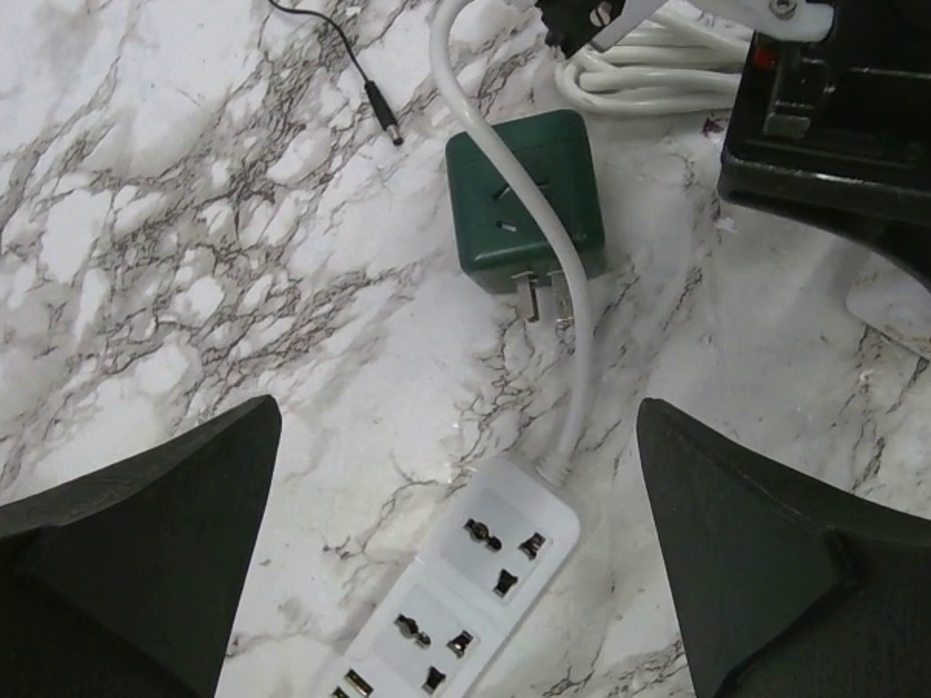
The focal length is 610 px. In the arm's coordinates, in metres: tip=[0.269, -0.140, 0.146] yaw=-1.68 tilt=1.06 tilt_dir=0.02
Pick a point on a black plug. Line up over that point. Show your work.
Black plug: pixel (389, 120)
Where the gripper would land: (532, 425)
Error right in the image: about -0.069 m
Error up in the image: about 0.150 m
Image right, in the arm's axes = (cos(yaw), sin(yaw)) = (cos(-1.68), sin(-1.68)) = (-0.109, -0.994)
Image up, in the arm's axes = (-sin(yaw), cos(yaw)) = (0.994, -0.109)
Move = error right * image right + error up * image up = -0.069 * (-0.109, -0.994) + 0.150 * (0.994, -0.109) = (0.157, 0.052) m
Target = tip + move = (0.269, -0.140) + (0.157, 0.052) = (0.426, -0.088) m
Distance to move = sqrt(0.157^2 + 0.052^2) = 0.165 m
Lined up before the move (within 0.02 m)? 0.165 >= 0.02, so no
